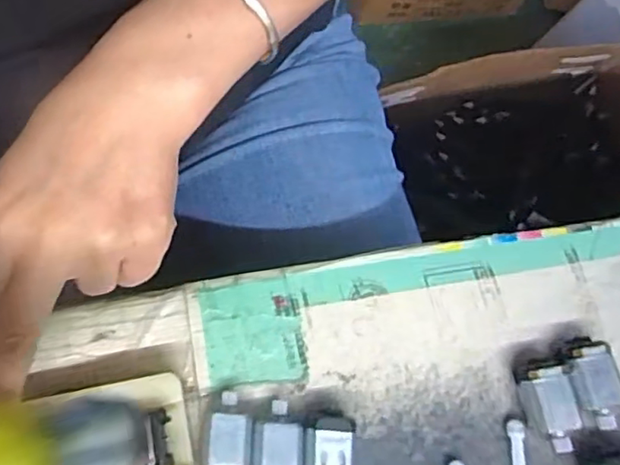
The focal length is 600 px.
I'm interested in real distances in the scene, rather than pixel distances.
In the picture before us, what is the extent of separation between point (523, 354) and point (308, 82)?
18.5 centimetres

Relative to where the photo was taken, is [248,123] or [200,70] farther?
[248,123]

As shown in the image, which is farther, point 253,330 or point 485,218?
point 485,218

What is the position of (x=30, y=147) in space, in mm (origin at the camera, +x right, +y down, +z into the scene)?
(-102, -31, 204)

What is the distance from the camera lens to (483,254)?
0.277 m

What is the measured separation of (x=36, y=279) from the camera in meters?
0.195

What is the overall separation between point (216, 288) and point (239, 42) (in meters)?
0.104

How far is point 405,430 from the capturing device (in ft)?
0.832

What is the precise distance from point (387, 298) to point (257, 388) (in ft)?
0.220

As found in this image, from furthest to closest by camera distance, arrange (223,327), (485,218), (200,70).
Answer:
(485,218)
(223,327)
(200,70)

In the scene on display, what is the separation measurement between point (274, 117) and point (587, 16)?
2.287ft

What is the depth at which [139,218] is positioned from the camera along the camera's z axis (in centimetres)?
20.9

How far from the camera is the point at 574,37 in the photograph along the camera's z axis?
88.7cm

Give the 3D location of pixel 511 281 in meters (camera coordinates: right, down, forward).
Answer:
(0.085, 0.020, 0.275)

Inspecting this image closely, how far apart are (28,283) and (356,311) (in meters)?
0.135

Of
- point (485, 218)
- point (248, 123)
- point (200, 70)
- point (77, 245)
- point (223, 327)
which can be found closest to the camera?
point (77, 245)

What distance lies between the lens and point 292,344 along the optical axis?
0.254m

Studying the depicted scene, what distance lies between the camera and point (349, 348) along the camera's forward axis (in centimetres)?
25.8

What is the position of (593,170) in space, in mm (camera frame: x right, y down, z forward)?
(301, -70, 695)

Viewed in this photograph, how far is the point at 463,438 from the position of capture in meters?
0.256

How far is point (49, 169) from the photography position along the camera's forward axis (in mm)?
199

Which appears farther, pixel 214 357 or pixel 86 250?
pixel 214 357

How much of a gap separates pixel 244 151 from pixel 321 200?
54mm
